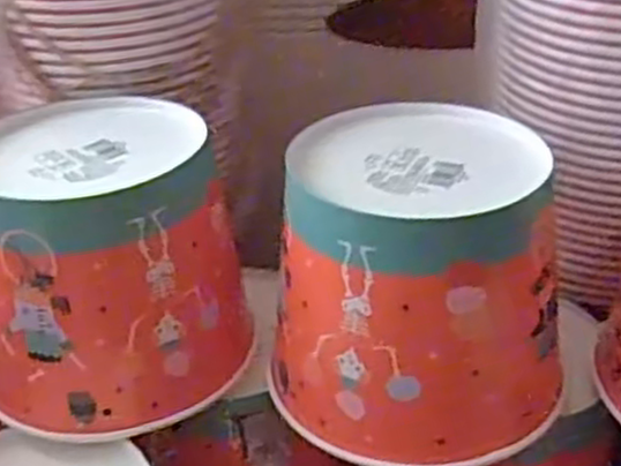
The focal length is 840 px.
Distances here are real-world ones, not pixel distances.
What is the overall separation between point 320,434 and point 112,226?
15.2 cm

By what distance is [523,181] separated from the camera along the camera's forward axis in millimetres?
399

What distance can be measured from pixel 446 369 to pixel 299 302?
0.079 meters

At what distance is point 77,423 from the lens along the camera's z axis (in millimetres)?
453

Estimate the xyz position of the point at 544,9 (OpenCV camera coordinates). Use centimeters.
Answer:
(13.3, -12.7, 47.1)

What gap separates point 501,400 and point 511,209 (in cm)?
9.9

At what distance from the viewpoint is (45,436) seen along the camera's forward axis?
18.01 inches

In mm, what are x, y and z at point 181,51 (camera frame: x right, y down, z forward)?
(-79, -112, 511)

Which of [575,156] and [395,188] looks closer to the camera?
[395,188]

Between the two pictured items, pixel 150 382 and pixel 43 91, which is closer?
pixel 150 382

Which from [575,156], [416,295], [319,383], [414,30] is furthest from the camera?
[414,30]

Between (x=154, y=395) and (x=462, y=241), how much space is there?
189 mm

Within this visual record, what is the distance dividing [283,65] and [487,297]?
34.9cm

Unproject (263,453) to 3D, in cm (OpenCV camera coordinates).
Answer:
(-2.8, 13.0, 50.2)

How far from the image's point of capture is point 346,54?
684mm

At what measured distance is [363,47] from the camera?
684 millimetres

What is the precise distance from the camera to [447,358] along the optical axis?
0.399 metres

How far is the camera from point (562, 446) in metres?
0.479

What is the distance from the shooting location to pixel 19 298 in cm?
42.2

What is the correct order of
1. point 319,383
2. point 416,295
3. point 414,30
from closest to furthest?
point 416,295 < point 319,383 < point 414,30

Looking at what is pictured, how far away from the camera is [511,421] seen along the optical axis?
1.397ft

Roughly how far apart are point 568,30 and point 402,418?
23.1cm

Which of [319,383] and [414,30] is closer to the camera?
[319,383]
